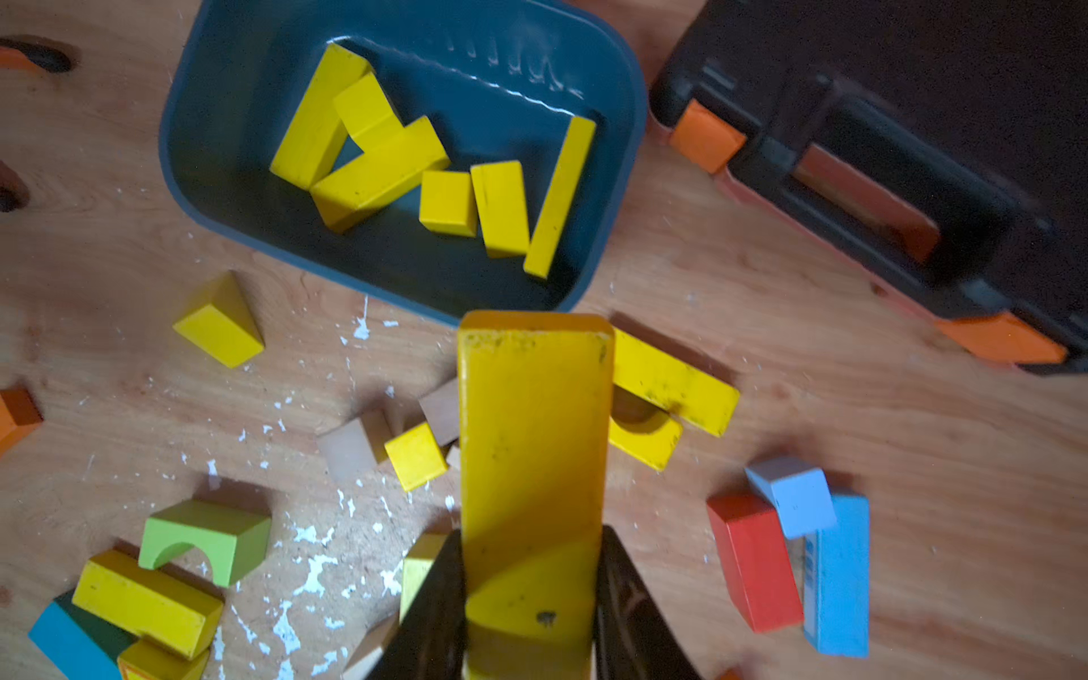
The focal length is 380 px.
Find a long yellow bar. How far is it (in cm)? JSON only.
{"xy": [534, 423], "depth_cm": 7.4}
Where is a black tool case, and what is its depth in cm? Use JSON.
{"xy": [883, 177], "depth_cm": 21.1}
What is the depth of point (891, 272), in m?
0.209
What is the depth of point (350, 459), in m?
0.229
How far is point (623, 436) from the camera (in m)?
0.222
